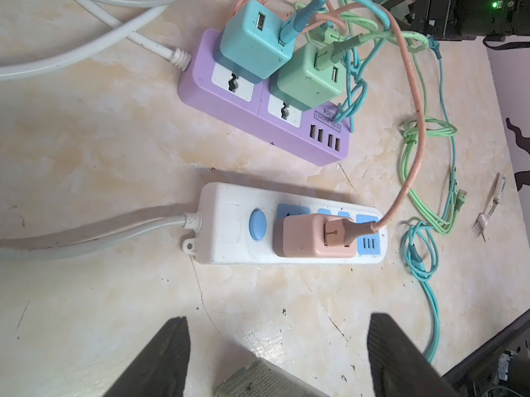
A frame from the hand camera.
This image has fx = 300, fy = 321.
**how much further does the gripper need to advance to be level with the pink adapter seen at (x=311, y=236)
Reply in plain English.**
The pink adapter seen at (x=311, y=236): 90mm.

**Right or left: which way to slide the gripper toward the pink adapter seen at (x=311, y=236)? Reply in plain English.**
Going by the photo, right.

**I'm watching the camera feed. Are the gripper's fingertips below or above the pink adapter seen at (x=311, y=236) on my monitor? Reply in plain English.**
The gripper's fingertips appear below the pink adapter seen at (x=311, y=236) in the shot.

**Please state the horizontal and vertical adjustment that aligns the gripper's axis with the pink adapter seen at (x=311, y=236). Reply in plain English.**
You'd move 24mm to the right and 38mm down.

